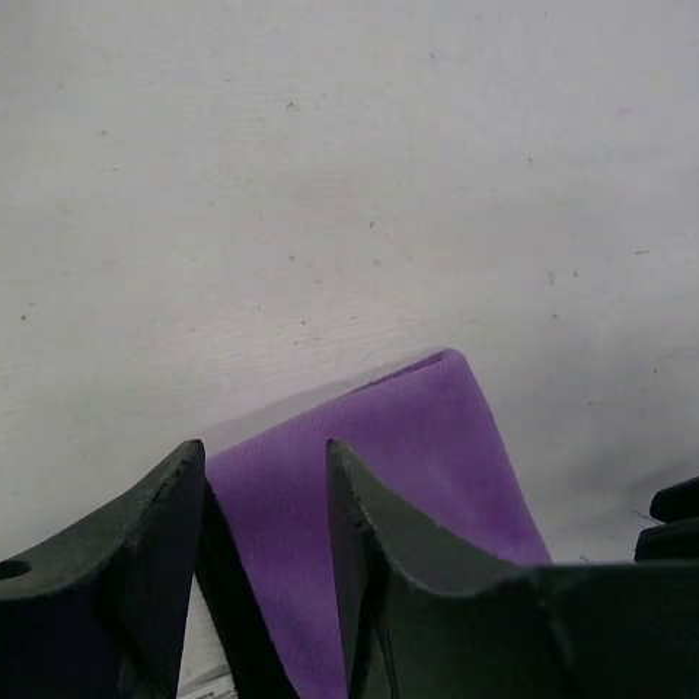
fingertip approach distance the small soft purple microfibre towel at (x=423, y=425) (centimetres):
7
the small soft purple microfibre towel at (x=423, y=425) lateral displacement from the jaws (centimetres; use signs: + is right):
7
